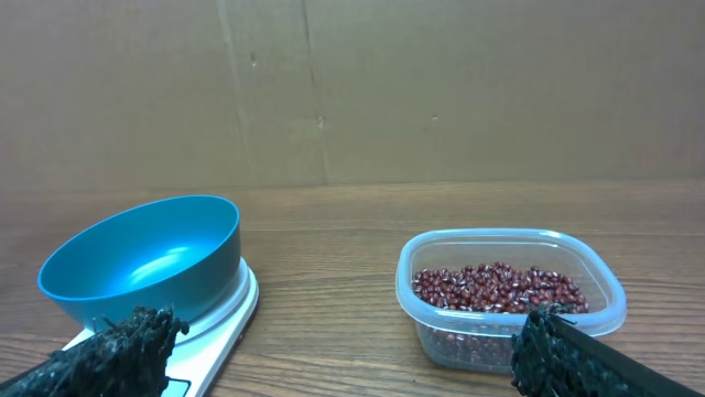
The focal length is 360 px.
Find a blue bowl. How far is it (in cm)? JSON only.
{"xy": [152, 258], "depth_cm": 39.6}
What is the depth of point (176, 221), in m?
0.405
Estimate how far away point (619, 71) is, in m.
0.497
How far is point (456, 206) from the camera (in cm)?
53.2
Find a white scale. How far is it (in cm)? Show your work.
Location: (204, 346)
Edge pixels: (194, 321), (233, 348)
Size in pixels = sqrt((233 - 194)^2 + (348 - 321)^2) = 47 px
Physical size ≈ 4.2 cm
Depth = focal length * physical size / size in pixels = 360 * 4.2 / 47 = 32.2 cm
